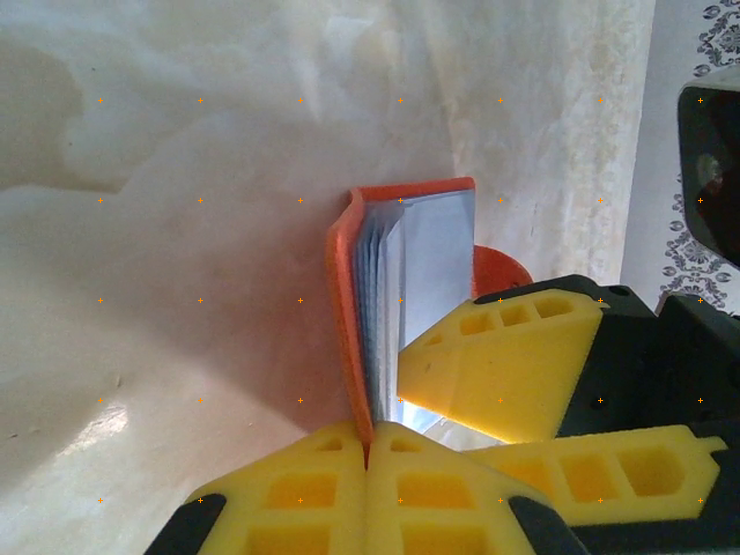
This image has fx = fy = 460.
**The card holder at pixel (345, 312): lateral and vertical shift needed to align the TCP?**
4 mm left and 33 mm up, then it's aligned.

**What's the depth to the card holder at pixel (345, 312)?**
Maybe 78 mm.

